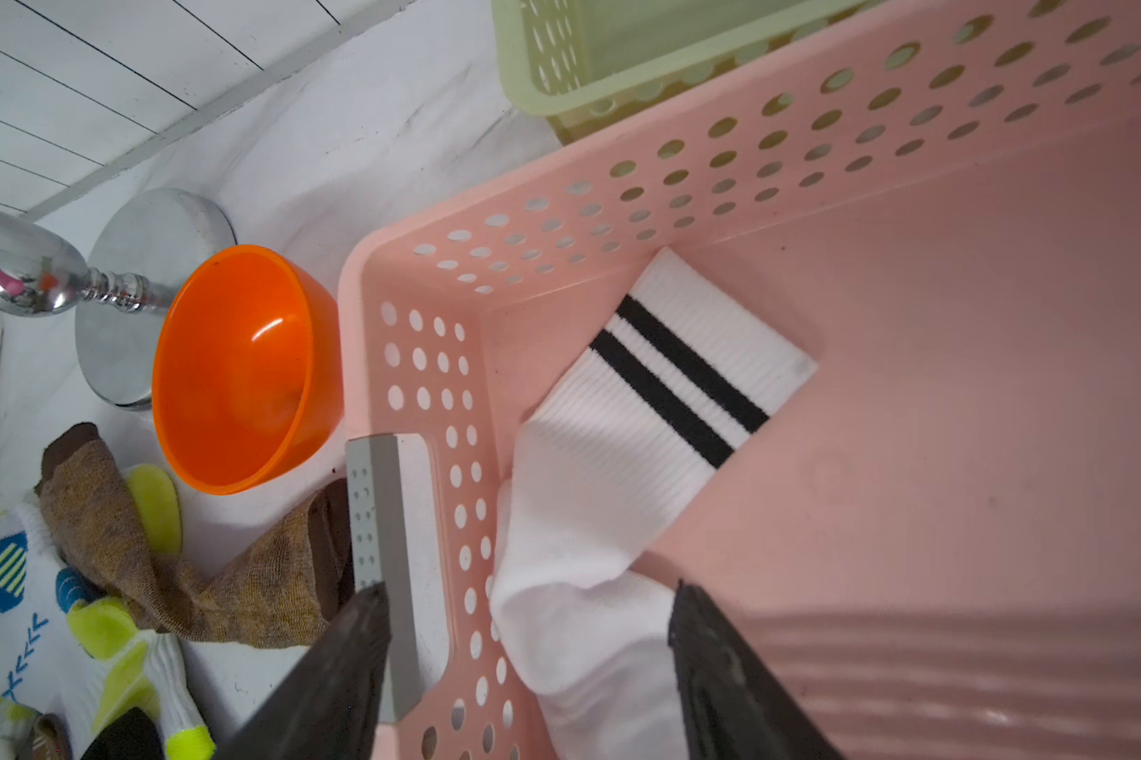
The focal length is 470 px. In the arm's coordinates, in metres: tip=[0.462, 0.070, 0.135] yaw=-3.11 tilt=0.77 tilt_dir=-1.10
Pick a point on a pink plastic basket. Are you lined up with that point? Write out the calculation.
Pink plastic basket: at (943, 185)
Going straight down, the gripper lands at: (612, 548)
Offset right in the picture ≈ 0.119 m
Offset up in the picture ≈ 0.118 m
Picture right, in the arm's axes = (cos(yaw), sin(yaw)) = (cos(-3.11), sin(-3.11)) = (-1.000, -0.032)
Picture up, in the arm's axes = (-sin(yaw), cos(yaw)) = (0.032, -1.000)
Move = offset right · picture right + offset up · picture up = 0.119 · (-1.000, -0.032) + 0.118 · (0.032, -1.000) = (-0.115, -0.122) m
New position = tip + move = (0.462, 0.070) + (-0.115, -0.122) = (0.347, -0.052) m
Length of the move = √((-0.115)² + (-0.122)²) = 0.168 m
Lined up (within 0.02 m)? 0.168 ≥ 0.02, so no
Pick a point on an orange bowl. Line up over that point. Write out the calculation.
Orange bowl: at (247, 384)
Going straight down, the gripper lands at: (612, 548)
Offset right in the picture ≈ -0.206 m
Offset up in the picture ≈ 0.064 m
Picture right, in the arm's axes = (cos(yaw), sin(yaw)) = (cos(-3.11), sin(-3.11)) = (-1.000, -0.032)
Picture up, in the arm's axes = (-sin(yaw), cos(yaw)) = (0.032, -1.000)
Move = offset right · picture right + offset up · picture up = -0.206 · (-1.000, -0.032) + 0.064 · (0.032, -1.000) = (0.208, -0.057) m
New position = tip + move = (0.462, 0.070) + (0.208, -0.057) = (0.670, 0.013) m
Length of the move = √(0.208² + (-0.057)²) = 0.216 m
Lined up before moving (within 0.02 m)? 0.216 ≥ 0.02, so no
